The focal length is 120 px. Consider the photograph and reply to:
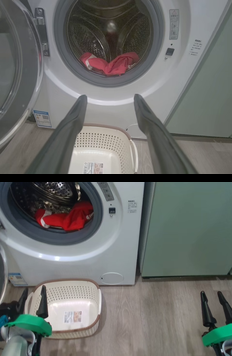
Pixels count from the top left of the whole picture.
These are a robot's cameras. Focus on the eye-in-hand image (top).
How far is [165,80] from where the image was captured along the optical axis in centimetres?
44.3

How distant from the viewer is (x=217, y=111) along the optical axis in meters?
0.549

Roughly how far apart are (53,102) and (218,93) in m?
0.709

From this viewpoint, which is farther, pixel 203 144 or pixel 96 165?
pixel 203 144

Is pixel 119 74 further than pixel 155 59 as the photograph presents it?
Yes

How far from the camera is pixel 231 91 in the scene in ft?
1.599

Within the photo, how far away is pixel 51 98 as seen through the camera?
0.495 metres

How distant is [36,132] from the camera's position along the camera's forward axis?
1.995 ft

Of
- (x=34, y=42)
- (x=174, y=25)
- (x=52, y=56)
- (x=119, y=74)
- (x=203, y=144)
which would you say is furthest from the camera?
(x=203, y=144)

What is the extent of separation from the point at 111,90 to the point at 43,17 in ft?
1.080

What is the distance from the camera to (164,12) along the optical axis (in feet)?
1.141

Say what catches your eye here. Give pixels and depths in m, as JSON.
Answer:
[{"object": "clothes", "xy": [110, 64], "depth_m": 0.526}]

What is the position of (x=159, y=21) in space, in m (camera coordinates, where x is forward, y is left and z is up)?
(0.359, -0.131, 0.195)

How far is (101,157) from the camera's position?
54.7 centimetres

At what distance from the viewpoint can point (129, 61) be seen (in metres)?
0.524

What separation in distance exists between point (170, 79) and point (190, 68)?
2.91 inches

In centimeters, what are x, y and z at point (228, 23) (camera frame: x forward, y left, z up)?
(35.1, -34.2, 19.4)

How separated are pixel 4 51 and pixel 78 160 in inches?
19.66
